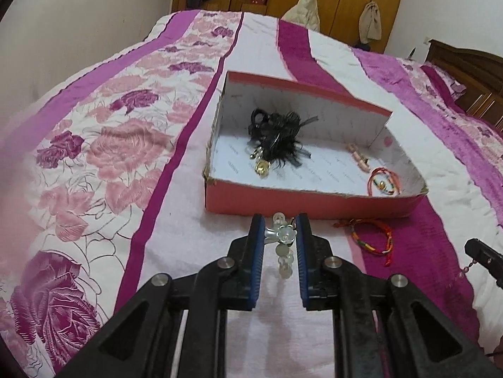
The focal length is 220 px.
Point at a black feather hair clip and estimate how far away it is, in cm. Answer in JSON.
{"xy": [277, 137], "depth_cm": 27.3}
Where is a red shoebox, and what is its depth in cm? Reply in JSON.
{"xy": [310, 202], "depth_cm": 19.7}
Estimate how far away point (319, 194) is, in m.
0.188
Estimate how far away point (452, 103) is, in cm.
107.3
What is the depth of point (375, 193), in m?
0.279
